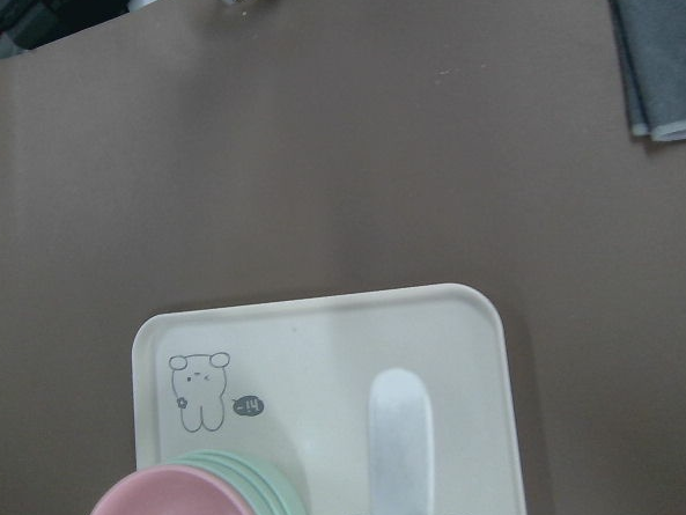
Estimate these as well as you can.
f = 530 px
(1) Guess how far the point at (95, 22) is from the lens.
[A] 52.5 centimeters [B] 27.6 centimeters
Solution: A
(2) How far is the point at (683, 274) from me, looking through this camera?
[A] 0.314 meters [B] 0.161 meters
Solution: A
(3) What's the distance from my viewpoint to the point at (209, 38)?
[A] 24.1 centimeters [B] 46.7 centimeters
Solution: B
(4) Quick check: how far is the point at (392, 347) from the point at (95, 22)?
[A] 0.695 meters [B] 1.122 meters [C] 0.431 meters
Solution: C
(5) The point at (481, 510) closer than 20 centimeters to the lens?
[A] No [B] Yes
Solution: A
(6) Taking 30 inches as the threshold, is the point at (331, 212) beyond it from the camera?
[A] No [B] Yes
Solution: A
